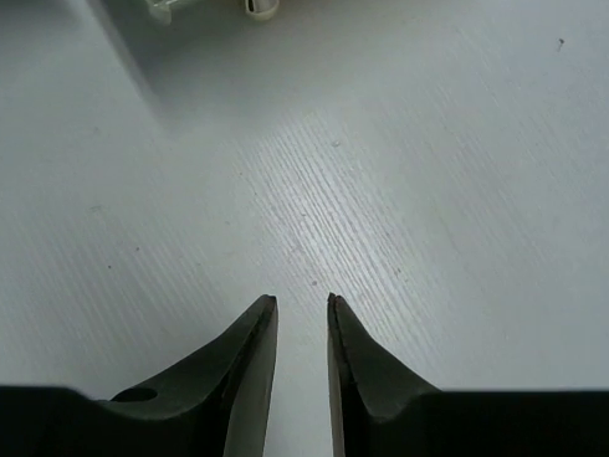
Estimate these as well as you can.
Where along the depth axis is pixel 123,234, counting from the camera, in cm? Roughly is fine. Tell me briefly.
Pixel 123,234 appears at a camera distance of 30 cm.
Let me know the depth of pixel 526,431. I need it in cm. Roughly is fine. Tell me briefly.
The depth of pixel 526,431 is 3 cm.
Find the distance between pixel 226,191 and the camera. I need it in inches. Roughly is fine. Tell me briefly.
The camera is separated from pixel 226,191 by 12 in.
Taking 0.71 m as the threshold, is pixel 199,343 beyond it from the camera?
no
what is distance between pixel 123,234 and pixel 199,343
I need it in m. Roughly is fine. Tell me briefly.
The segment joining pixel 123,234 and pixel 199,343 has a length of 0.08 m.
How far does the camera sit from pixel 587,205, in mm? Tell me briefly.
From where the picture was taken, pixel 587,205 is about 326 mm away.
